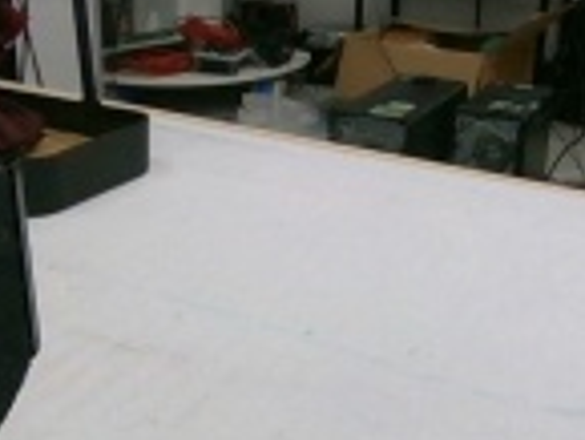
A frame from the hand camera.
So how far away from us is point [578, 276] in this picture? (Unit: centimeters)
As far as I can tell, point [578, 276] is 36.3 centimeters from the camera.
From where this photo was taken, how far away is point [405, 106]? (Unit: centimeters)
The photo places point [405, 106] at a depth of 174.3 centimeters.
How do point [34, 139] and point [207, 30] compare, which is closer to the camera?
Of point [34, 139] and point [207, 30], the one in front from the camera's view is point [34, 139].
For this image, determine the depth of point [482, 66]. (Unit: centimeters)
Along the camera's viewing axis, point [482, 66] is 250.8 centimeters out.
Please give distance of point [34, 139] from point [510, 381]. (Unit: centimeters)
Point [34, 139] and point [510, 381] are 31.1 centimeters apart.
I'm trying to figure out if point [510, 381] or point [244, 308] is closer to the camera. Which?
Between point [510, 381] and point [244, 308], the one that comes first in depth is point [510, 381].
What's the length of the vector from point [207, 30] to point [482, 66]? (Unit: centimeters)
The real-world distance between point [207, 30] and point [482, 66] is approximately 107.0 centimeters.
